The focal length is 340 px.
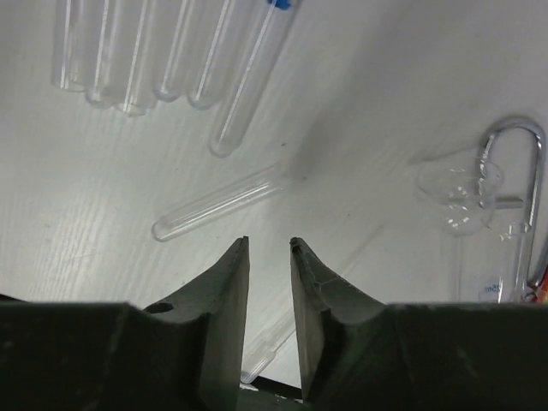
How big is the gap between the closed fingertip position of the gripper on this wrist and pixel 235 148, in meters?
0.05

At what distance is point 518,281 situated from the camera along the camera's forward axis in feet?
0.66

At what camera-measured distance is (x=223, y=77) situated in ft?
0.46

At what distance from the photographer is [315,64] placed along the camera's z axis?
0.457 feet

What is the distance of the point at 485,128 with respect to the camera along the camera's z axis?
6.07 inches

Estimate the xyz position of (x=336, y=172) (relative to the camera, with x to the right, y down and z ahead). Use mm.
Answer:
(31, -17, 166)

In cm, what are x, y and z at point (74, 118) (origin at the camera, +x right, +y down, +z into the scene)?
(-9.1, -4.0, 15.0)

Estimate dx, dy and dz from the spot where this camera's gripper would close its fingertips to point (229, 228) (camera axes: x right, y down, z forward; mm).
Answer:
(-22, -5, 33)

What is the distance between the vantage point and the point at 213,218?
17.9 centimetres

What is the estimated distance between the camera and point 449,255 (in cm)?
19.4

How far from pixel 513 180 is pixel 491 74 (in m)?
0.06

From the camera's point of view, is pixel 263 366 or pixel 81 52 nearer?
pixel 81 52

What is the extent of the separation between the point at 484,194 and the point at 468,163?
2.2cm

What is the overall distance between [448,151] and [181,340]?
15.7cm

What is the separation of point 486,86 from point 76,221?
0.694 ft

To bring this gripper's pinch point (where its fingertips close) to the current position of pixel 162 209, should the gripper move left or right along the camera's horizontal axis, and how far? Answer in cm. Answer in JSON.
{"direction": "left", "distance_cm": 5.7}

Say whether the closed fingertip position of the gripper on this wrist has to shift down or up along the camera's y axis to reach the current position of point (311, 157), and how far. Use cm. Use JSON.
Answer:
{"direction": "up", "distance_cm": 4.1}

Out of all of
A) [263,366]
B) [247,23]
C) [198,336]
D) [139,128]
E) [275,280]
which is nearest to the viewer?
[198,336]

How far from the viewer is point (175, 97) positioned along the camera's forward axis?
14.5cm

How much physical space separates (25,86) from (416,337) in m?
0.18

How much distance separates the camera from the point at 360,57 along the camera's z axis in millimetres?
138

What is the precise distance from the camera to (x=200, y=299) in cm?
8.1

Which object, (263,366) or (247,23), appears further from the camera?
(263,366)

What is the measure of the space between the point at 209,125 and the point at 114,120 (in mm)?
43

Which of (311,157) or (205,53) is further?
(311,157)

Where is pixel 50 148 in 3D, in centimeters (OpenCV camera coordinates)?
(-10.7, -2.8, 15.7)

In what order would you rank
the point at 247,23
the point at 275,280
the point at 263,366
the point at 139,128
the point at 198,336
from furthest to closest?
the point at 263,366, the point at 275,280, the point at 139,128, the point at 247,23, the point at 198,336
